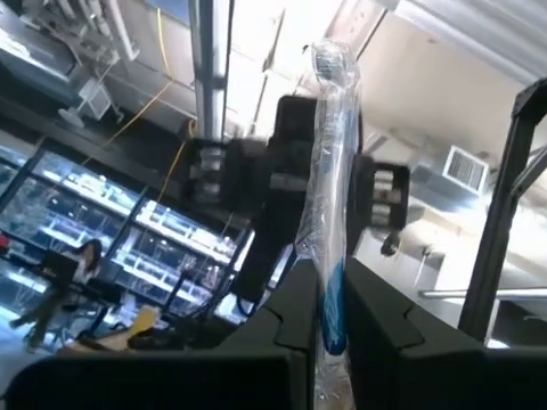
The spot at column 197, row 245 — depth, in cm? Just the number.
434.3

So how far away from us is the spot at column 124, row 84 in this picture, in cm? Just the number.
420.6

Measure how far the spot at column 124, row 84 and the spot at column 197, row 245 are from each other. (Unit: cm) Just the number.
197.2

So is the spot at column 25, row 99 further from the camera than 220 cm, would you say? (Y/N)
Y

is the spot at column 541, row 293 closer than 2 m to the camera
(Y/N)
N

